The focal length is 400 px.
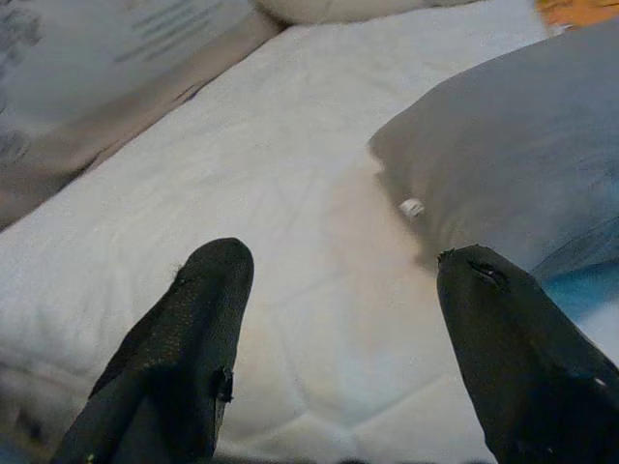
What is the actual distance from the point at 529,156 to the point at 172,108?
772 millimetres

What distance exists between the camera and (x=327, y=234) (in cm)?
40.9

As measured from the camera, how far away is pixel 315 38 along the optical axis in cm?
101.0

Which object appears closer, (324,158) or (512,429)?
(512,429)

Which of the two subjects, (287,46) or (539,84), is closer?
(539,84)

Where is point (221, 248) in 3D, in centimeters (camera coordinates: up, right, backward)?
(-0.4, -2.2, -9.6)

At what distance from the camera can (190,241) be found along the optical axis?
0.46 m

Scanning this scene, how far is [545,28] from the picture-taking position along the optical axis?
0.73m

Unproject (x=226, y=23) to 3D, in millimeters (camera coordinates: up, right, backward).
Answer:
(537, -221, -1006)

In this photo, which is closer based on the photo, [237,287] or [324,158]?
[237,287]

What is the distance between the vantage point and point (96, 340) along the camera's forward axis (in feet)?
1.33

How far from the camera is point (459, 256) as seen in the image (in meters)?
0.09

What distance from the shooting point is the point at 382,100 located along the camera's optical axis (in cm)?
63.6

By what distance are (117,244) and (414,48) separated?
0.67 metres

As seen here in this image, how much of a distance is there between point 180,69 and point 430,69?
549 mm

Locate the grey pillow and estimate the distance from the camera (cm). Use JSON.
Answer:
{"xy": [512, 165], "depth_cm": 24.6}

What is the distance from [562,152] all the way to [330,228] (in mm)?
227

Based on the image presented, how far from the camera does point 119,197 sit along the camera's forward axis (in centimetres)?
58.0
